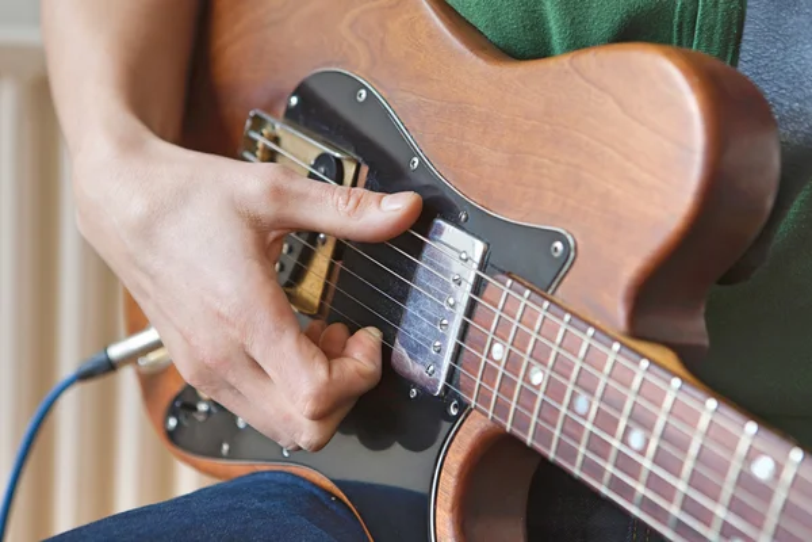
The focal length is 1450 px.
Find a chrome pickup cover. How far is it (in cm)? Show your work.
Pixel: (437, 306)
Endpoints: (417, 386), (458, 228)
Size in the image = √((458 − 417)² + (386 − 228)²) = 163 px
Real size ≈ 6.0 cm
Depth = focal length × real size / size in the image = 1450 × 6.0 / 163 = 53.4 cm
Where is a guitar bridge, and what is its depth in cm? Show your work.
Pixel: (311, 164)
Endpoints: (287, 123), (317, 313)
Size in the image = √((317 − 287)² + (313 − 123)²) = 192 px
Real size ≈ 8.0 cm
Depth = focal length × real size / size in the image = 1450 × 8.0 / 192 = 60.4 cm
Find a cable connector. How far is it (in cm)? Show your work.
Pixel: (119, 354)
Endpoints: (76, 376), (159, 336)
Size in the image = √((159 − 76)² + (376 − 336)²) = 92 px
Real size ≈ 4.5 cm
Depth = focal length × real size / size in the image = 1450 × 4.5 / 92 = 70.9 cm
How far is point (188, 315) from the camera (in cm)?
57.9
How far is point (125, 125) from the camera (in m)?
0.628
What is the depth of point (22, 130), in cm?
91.5
